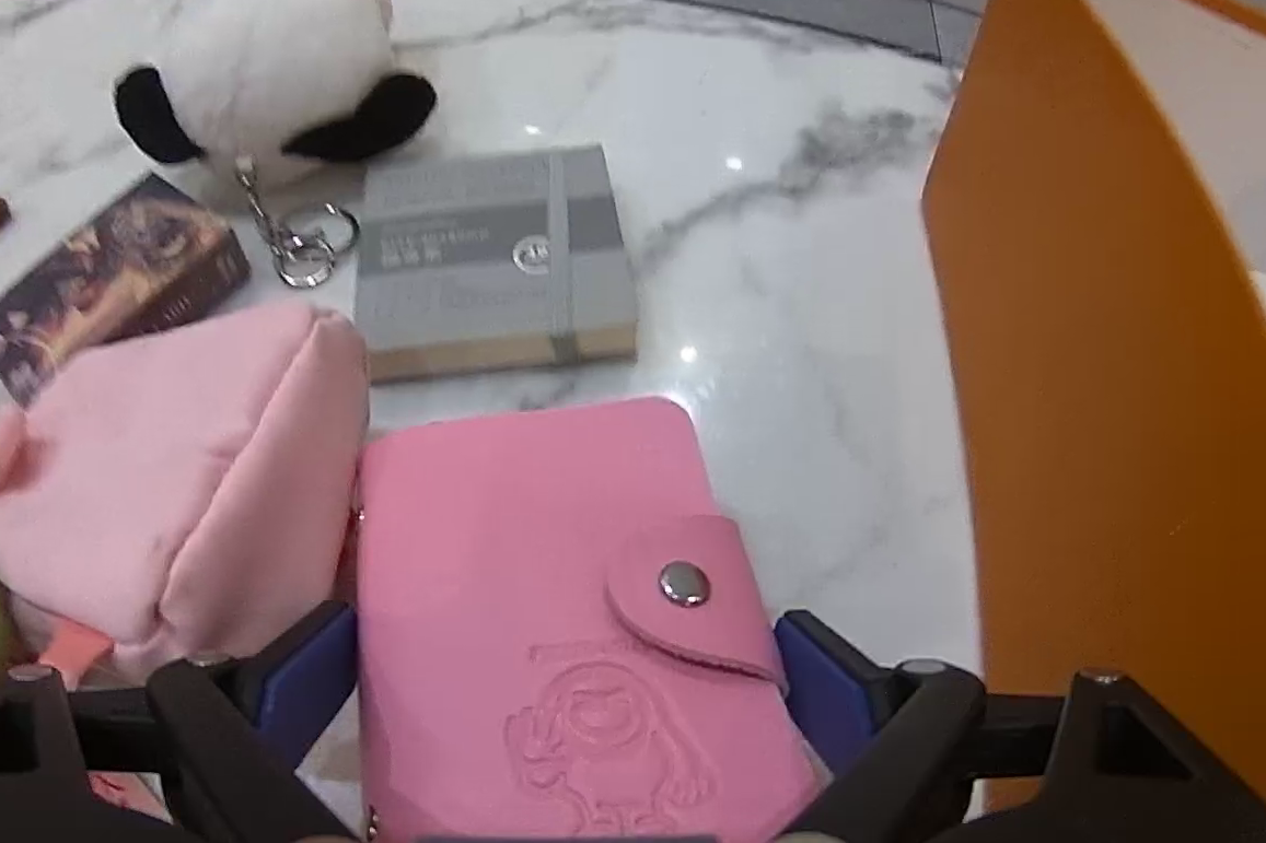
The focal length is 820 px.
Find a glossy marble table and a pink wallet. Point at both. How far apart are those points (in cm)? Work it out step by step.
Glossy marble table: at (801, 348), depth ≈ 23.8 cm
Pink wallet: at (539, 566), depth ≈ 14.4 cm
Offset across the image ≈ 8.9 cm
Depth offset = 23.8 - 14.4 = 9.4 cm
Distance = √(offset across the image² + depth offset²) = √(8.9² + 9.4²) = 12.9 cm
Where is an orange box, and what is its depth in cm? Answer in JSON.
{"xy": [1118, 370], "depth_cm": 13.8}
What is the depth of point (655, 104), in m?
0.303
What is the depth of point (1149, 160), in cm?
12.5
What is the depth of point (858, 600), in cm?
19.5
